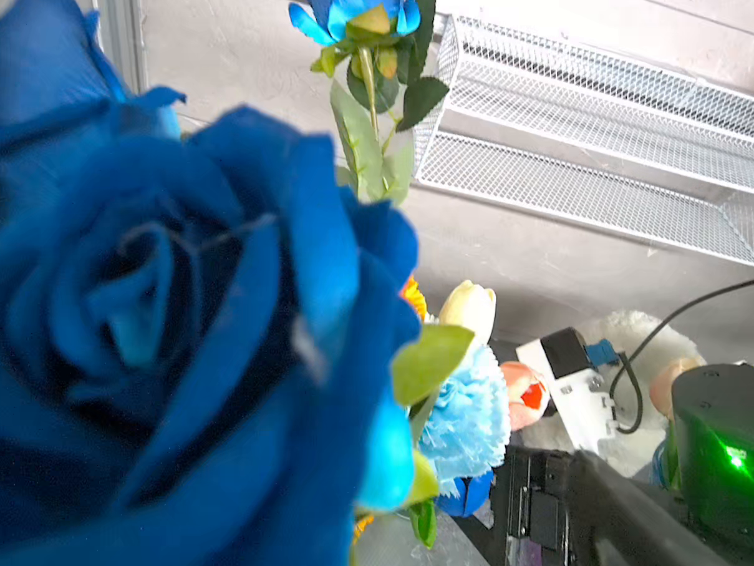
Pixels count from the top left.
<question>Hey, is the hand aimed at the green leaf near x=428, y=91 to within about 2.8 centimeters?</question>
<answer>no</answer>
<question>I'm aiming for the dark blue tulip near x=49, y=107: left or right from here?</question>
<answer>Left, I think.</answer>
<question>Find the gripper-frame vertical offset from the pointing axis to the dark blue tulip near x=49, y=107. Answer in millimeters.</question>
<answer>Move 72 millimeters up.</answer>
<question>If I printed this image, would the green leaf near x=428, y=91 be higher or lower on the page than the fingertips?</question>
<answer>The green leaf near x=428, y=91 is higher in the image.</answer>
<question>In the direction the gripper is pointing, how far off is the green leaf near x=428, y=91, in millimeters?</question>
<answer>175 millimeters ahead.</answer>
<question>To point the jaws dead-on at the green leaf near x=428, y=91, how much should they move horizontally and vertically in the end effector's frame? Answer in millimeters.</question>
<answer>It's 38 millimeters right and 55 millimeters up.</answer>
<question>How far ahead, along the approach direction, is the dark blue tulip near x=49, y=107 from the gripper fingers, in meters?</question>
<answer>0.031 meters.</answer>
